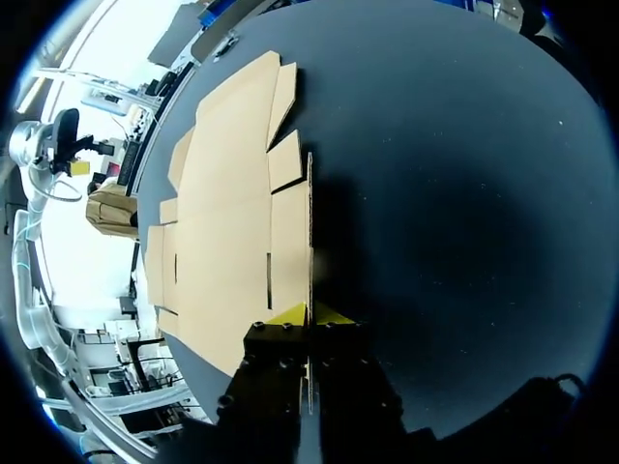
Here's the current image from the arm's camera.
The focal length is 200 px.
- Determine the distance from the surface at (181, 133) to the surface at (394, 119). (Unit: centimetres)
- roughly 41.3 centimetres
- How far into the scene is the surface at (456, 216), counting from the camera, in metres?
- roughly 0.095 metres
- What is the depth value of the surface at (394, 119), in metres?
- roughly 0.119 metres
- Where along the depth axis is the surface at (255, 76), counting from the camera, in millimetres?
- roughly 212 millimetres
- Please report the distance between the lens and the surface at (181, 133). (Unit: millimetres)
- roughly 328 millimetres
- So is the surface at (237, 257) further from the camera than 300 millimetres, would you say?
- nope
